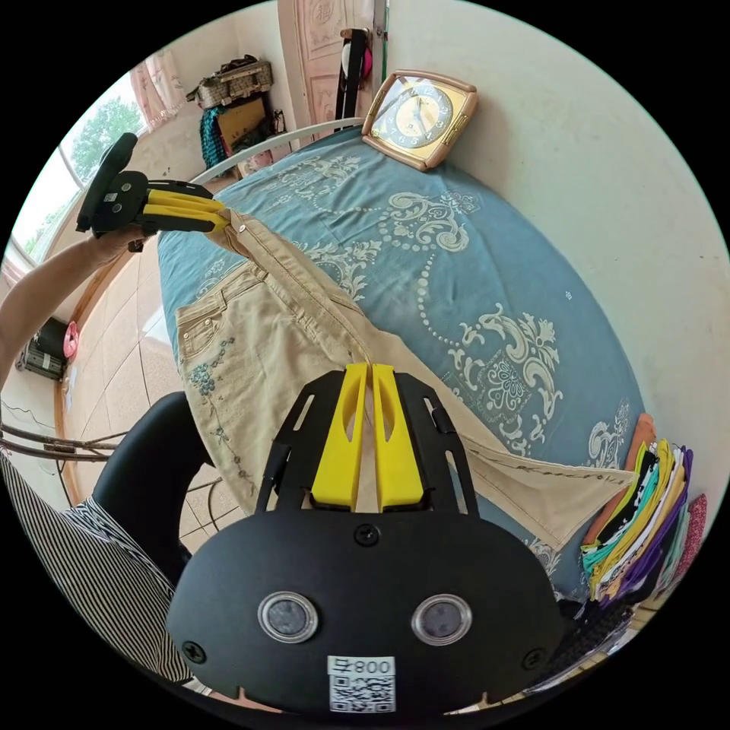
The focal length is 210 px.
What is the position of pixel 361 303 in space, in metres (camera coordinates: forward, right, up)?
(0.392, -0.012, 0.128)

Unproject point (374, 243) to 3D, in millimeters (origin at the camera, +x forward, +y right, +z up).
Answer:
(428, 15, 284)

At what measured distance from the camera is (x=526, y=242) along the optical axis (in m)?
0.43

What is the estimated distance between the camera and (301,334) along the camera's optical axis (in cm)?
35.6

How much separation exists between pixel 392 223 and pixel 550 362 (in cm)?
48.5

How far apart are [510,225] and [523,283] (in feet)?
0.72

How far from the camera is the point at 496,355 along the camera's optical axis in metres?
0.37

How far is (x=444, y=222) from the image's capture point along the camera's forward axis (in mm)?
445

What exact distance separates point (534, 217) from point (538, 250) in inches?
5.72

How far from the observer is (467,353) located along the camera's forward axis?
0.37 m

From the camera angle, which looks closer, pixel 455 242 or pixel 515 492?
pixel 515 492

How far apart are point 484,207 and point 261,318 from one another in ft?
2.21

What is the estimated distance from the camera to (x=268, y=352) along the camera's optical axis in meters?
0.35

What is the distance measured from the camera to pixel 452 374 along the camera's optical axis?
36.1cm

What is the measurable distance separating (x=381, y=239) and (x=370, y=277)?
11.5 centimetres

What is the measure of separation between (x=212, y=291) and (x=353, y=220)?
37.2cm

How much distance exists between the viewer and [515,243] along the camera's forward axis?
433 mm

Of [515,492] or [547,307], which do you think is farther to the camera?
[547,307]

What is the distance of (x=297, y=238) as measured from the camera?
0.43m

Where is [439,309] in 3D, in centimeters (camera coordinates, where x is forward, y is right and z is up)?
(39.0, 13.9, 11.9)
